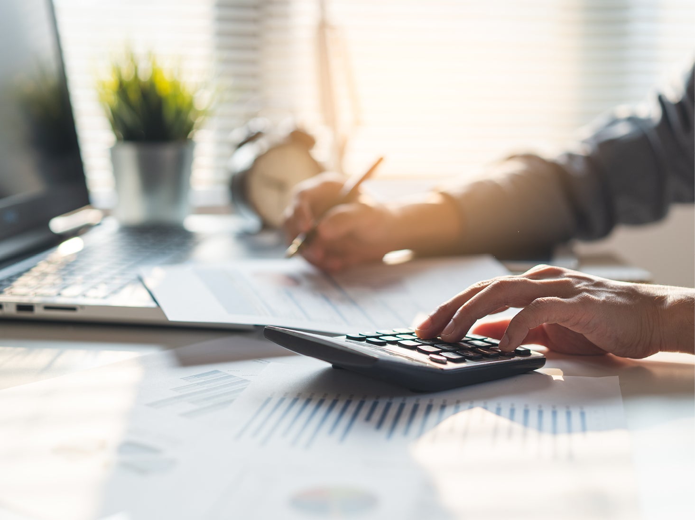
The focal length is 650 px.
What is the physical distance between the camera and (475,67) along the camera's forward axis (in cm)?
163

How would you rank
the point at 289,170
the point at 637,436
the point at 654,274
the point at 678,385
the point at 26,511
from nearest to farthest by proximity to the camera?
the point at 26,511 → the point at 637,436 → the point at 678,385 → the point at 289,170 → the point at 654,274

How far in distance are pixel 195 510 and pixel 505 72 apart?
1.56m

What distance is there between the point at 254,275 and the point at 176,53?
848 mm

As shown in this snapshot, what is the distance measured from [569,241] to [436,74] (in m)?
0.79

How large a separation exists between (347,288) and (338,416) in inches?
13.1

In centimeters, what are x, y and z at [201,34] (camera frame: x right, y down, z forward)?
(-35, -54, 155)

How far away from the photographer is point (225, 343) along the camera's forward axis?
1.82 feet

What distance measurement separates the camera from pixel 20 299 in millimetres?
602

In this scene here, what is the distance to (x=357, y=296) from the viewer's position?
2.22 ft

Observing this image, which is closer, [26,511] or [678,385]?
[26,511]

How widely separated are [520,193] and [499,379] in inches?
21.1

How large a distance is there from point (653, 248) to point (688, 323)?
118 cm

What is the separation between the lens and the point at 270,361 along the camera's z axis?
0.50 metres

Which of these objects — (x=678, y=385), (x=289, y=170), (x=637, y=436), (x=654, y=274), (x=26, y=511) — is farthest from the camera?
(x=654, y=274)

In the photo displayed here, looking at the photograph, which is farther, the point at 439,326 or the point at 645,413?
the point at 439,326

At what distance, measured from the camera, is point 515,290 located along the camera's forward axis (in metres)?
0.49

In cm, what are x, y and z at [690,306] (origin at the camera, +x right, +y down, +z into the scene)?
(26, 4, 50)

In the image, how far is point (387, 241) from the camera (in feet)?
2.87

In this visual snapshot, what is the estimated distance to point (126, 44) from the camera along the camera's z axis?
1.16m

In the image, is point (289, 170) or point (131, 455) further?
point (289, 170)

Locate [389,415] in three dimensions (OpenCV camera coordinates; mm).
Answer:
(25, 92, 384)

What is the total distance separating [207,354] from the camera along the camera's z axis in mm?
520
